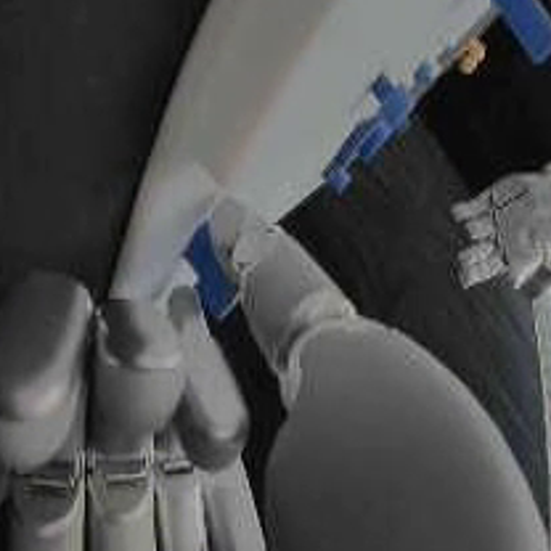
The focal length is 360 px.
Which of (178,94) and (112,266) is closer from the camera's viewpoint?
(178,94)

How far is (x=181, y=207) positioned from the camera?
98mm

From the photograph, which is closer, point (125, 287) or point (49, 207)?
point (49, 207)

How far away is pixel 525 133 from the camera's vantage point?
92.14 inches

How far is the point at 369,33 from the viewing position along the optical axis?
0.252 feet

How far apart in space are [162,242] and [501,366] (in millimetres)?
2022

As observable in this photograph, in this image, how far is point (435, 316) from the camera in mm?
1357

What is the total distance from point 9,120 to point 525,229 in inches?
16.35

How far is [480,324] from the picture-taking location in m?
1.655

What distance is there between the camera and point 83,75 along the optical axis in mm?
45

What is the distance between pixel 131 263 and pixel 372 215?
4.407 feet

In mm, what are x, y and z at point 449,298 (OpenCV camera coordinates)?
(783, 58, 1510)

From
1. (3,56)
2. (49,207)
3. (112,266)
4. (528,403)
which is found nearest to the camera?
(3,56)

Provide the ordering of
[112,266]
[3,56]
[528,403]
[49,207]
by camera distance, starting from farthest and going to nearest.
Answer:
[528,403] > [112,266] > [49,207] > [3,56]

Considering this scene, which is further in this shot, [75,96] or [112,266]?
[112,266]

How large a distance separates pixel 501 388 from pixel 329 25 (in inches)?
76.30

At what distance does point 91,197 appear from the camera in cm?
6.8

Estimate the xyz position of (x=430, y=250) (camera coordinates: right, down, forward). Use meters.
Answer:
(0.720, -0.113, 1.594)

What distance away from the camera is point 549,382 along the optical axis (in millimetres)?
2098

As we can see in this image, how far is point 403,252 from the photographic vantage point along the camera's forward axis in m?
1.408

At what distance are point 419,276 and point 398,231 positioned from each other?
17.3 centimetres

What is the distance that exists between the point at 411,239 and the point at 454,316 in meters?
0.333

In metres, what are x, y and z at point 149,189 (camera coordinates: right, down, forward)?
(-0.028, -0.017, 0.079)
